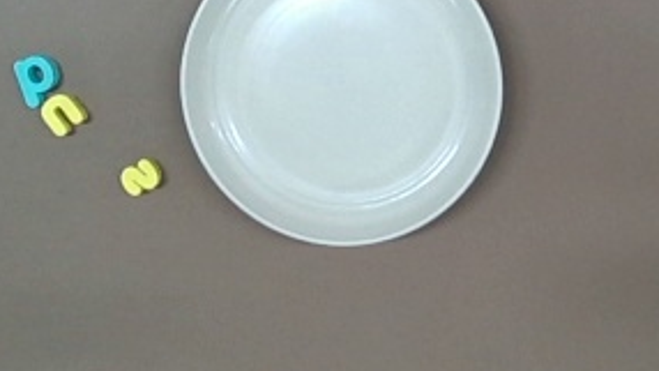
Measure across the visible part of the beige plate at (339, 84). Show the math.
Actual size ≈ 20.0 cm
Opposite edges: (180, 85), (503, 85)
Size in the image = 503 − 180 = 323 px
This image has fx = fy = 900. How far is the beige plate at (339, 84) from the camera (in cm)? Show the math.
Depth = focal length × actual size ÷ size in the image = 900 × 20.0 ÷ 323 = 55.7 cm
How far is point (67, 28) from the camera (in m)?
0.577
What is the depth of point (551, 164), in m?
0.572
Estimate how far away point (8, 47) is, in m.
0.581
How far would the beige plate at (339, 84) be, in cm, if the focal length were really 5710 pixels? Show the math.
Depth = focal length × actual size ÷ size in the image = 5710 × 20.0 ÷ 323 = 353.6 cm
